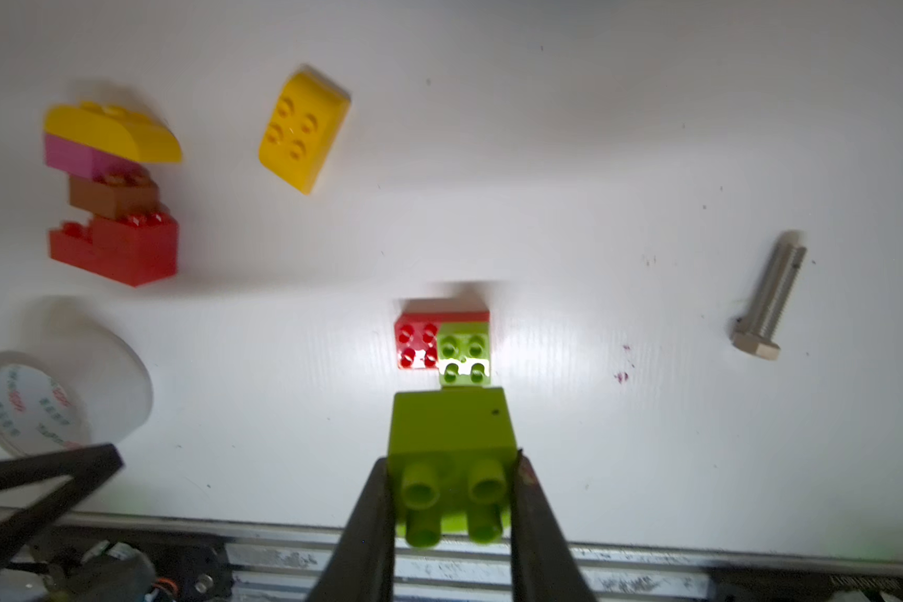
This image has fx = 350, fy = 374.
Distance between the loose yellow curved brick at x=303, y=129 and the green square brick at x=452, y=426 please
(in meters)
~0.192 m
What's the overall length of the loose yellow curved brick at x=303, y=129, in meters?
~0.066 m
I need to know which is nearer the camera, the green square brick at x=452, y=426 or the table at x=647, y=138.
The green square brick
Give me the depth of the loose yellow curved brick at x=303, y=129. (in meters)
~0.210 m
